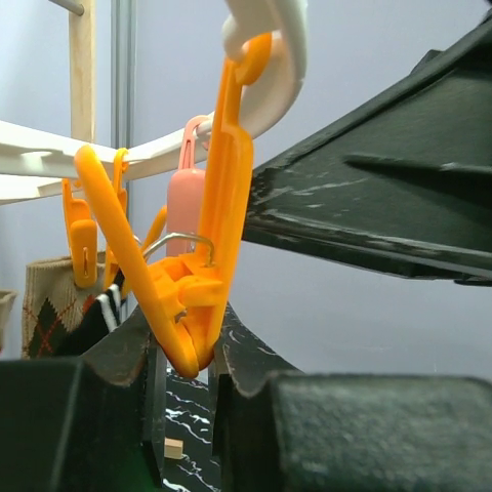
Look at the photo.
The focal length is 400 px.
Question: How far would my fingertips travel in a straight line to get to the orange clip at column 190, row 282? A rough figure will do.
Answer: 57 millimetres

